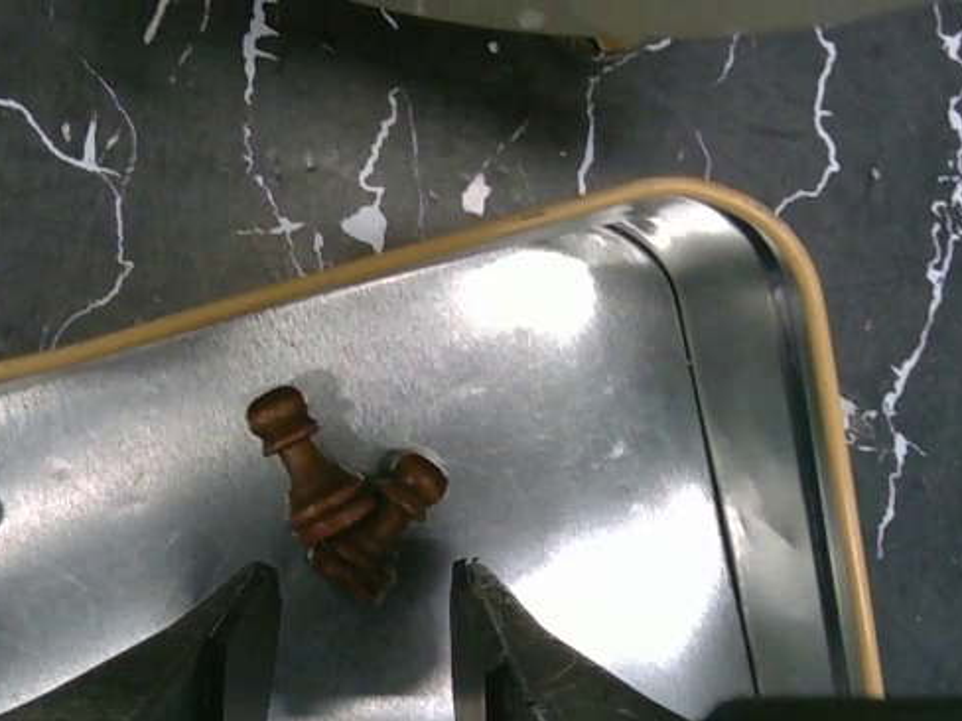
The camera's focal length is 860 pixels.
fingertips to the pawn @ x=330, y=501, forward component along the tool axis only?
1.0cm along the approach axis.
